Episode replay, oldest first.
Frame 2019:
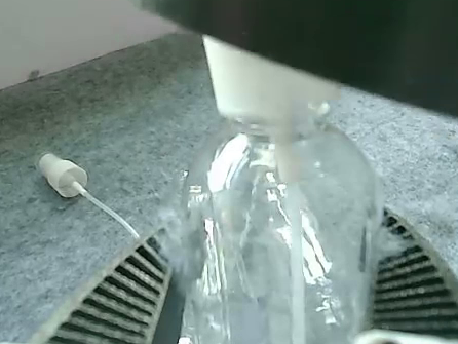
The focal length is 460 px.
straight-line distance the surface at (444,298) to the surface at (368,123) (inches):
13
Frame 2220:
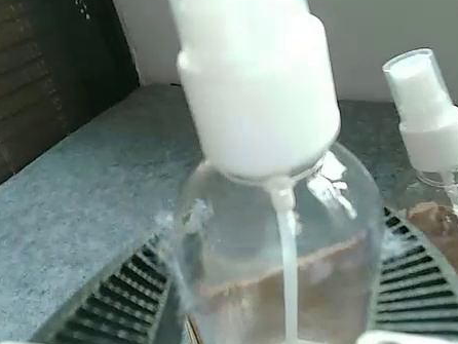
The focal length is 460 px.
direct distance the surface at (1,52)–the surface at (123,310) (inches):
18
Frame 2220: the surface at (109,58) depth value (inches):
22
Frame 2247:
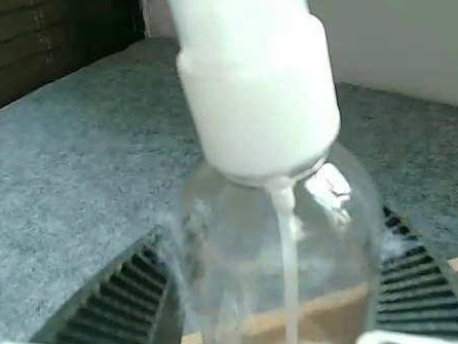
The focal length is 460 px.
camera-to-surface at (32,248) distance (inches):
10
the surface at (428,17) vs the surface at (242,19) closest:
surface at (242,19)
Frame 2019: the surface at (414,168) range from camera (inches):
14
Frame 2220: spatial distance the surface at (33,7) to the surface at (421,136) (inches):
18
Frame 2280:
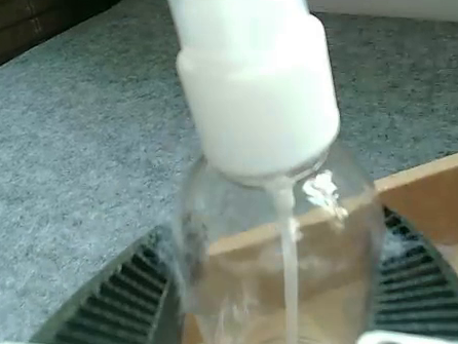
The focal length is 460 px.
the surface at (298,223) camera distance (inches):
4
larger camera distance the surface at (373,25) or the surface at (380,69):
surface at (373,25)
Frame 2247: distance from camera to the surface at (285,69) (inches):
3
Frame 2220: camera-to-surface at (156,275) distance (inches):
4
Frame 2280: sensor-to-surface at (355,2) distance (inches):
14
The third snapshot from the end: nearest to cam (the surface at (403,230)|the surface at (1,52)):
surface at (403,230)
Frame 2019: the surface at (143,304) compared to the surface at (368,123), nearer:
surface at (143,304)
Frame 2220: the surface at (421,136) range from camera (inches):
7
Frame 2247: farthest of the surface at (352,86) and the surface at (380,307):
surface at (352,86)
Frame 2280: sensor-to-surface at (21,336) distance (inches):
7
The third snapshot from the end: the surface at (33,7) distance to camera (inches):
19
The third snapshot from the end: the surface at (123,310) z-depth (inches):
4
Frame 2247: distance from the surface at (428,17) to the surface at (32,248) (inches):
12
